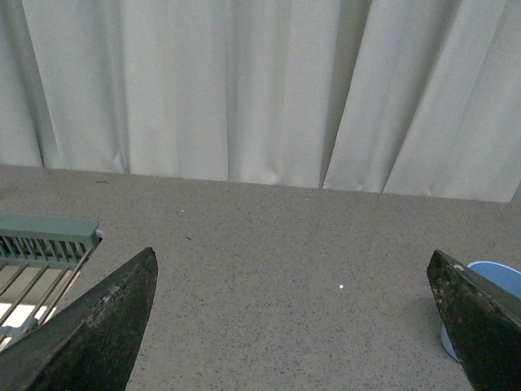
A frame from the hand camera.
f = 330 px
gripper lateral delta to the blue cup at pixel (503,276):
Right: 0.26 m.
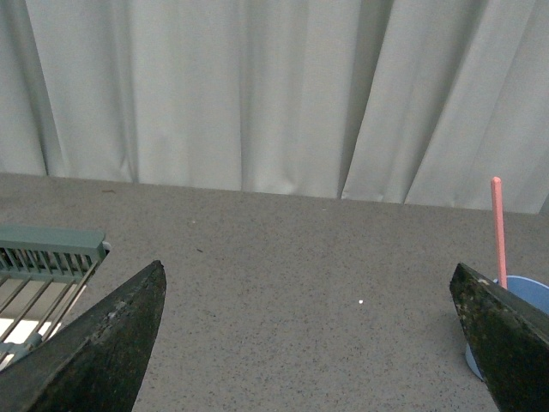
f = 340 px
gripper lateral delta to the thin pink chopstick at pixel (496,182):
Right: 0.19 m.
